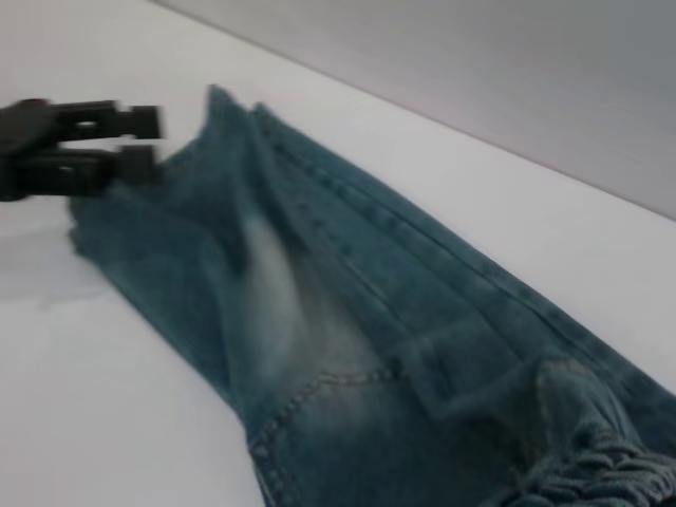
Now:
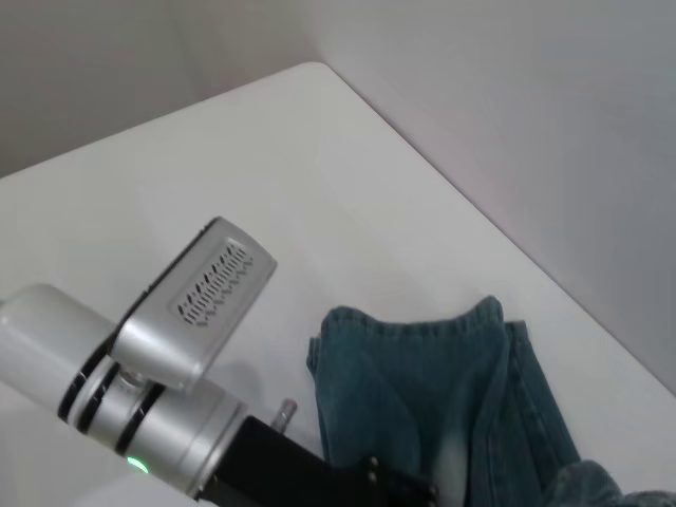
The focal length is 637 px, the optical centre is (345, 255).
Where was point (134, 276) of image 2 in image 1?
out of view
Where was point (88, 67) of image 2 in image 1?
out of view
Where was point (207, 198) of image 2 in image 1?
out of view
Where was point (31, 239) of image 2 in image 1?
out of view
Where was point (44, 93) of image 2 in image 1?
out of view
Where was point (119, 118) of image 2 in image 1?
out of view
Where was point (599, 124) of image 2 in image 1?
out of view
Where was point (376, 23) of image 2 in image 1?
out of view
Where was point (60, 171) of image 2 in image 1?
out of view
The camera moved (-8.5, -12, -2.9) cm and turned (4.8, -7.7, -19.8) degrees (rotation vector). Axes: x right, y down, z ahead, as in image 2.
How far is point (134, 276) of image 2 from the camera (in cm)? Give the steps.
Match in image 1: out of view, so can't triangulate
Depth ≈ 63.3 cm
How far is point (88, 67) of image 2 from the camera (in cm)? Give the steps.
Match in image 1: out of view, so can't triangulate
Depth ≈ 102.8 cm
